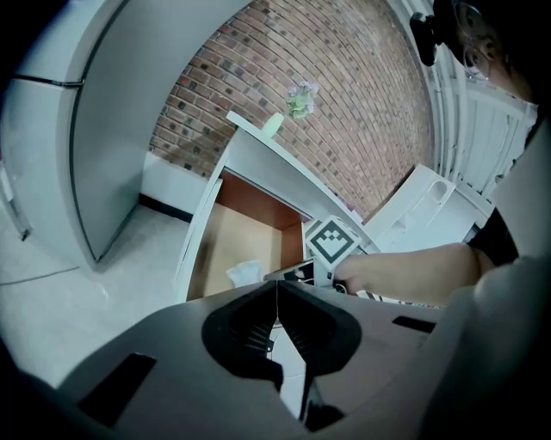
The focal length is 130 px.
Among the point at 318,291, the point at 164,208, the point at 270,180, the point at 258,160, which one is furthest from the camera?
the point at 164,208

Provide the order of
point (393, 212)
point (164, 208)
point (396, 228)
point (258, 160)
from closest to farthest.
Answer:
point (258, 160)
point (164, 208)
point (393, 212)
point (396, 228)

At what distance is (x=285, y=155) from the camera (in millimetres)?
218

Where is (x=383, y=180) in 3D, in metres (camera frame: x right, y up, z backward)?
(1.278, 0.458, -1.260)

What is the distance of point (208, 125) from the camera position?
0.604 m

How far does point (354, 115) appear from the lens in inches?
29.29

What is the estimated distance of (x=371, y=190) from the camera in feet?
4.300

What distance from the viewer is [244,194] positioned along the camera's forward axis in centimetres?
33.7

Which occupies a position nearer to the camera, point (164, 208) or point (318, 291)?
point (318, 291)

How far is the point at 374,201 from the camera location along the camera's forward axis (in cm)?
146.6

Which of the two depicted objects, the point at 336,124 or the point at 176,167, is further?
the point at 336,124

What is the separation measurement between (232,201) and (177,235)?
28.08 inches

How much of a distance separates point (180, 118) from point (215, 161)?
34.1cm

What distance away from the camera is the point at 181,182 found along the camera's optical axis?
0.712 metres

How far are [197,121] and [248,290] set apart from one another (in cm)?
88.0

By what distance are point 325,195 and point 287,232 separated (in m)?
0.227

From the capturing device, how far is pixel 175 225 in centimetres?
79.1

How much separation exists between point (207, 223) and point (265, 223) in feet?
0.679

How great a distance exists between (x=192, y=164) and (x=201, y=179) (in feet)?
0.360

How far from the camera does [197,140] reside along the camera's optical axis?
633 mm

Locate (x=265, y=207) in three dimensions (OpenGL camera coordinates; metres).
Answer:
(-0.032, 0.033, -0.389)

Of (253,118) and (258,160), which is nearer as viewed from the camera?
(258,160)

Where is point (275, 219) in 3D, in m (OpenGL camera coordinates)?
(-0.001, -0.004, -0.447)
